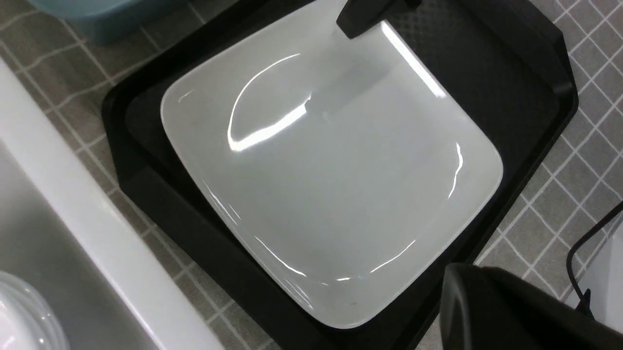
How far into the scene is point (572, 110), counting from the camera? In metres, please. Roughly is fine. Format: JSON -> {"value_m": 0.47}
How far into the scene is point (533, 47), counting from the camera? In metres, please. Roughly is fine. Format: JSON -> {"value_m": 0.46}
How far into the scene is point (174, 141), counting from the camera? In metres, please. Roughly is fine. Format: JSON -> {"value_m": 0.33}
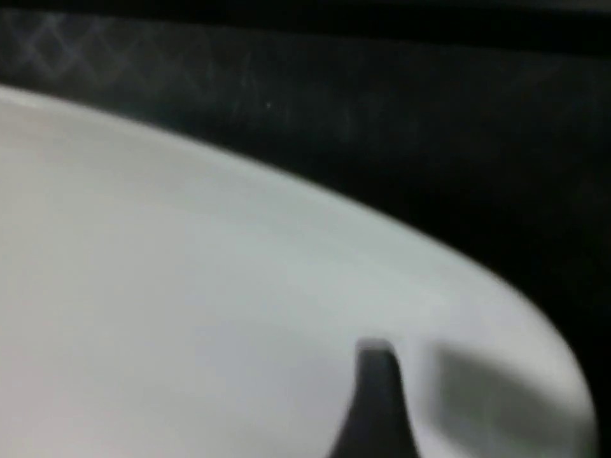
How far into the scene is point (58, 338), counting from the camera? In metres, please. Roughly is fine. Format: JSON -> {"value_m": 0.17}
How far into the scene is point (182, 342), counting from the camera? In metres, please. Roughly is fine. Format: JSON -> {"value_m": 0.15}
How far into the scene is point (271, 91), counting from the camera? In metres, please. Roughly is fine. Format: JSON -> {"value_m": 0.14}
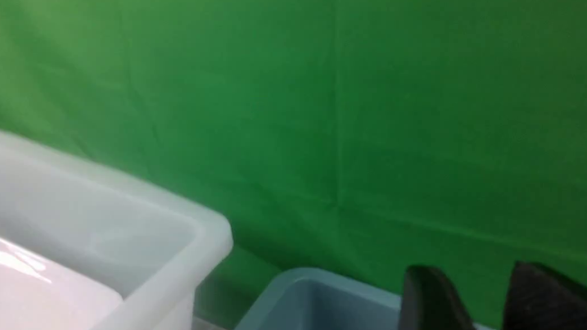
How far into the scene is point (340, 222), counting from the camera? In metres, please. Roughly is fine. Format: JSON -> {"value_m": 0.40}
How far into the scene is point (149, 297), counting from the camera? In metres, please. Roughly is fine. Format: JSON -> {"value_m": 0.32}
How far into the scene is point (461, 55), counting from the camera? In metres, please. Roughly is fine. Format: JSON -> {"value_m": 0.30}
